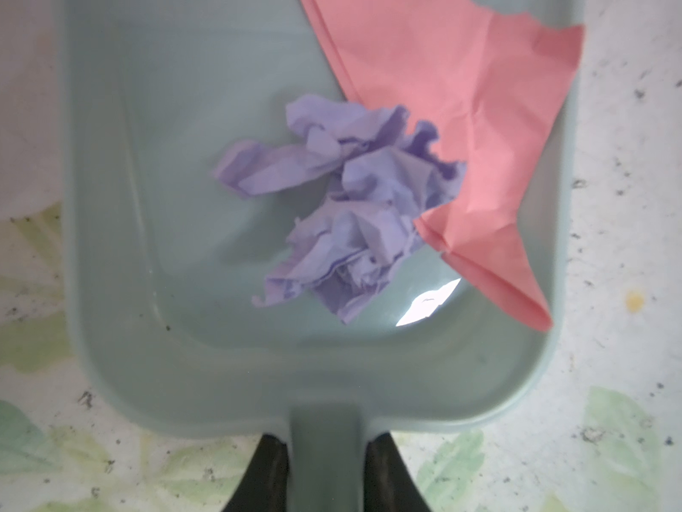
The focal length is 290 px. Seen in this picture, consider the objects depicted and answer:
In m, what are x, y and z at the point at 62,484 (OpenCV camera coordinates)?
(-0.103, 0.079, 0.104)

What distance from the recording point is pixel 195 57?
78 millimetres

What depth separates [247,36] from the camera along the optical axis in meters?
0.077

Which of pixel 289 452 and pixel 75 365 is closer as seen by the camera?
pixel 289 452

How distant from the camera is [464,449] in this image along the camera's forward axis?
0.117 m

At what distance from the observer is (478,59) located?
80mm

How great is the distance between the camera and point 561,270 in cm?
10.4

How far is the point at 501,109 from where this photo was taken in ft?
0.276

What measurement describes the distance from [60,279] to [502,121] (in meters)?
0.149

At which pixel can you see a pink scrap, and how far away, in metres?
[458,111], 0.080 metres

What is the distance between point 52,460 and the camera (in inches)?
4.02

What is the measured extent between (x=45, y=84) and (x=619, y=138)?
0.192 metres

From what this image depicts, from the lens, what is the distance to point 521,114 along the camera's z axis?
0.281 feet

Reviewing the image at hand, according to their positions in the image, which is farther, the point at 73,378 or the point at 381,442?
the point at 73,378

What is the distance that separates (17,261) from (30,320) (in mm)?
19

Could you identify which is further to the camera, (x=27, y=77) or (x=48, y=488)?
(x=48, y=488)

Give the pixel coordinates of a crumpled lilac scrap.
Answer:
(353, 199)

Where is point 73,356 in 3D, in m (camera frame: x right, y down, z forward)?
(-0.094, 0.033, 0.097)

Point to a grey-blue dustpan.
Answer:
(140,248)

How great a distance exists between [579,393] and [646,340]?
31 millimetres
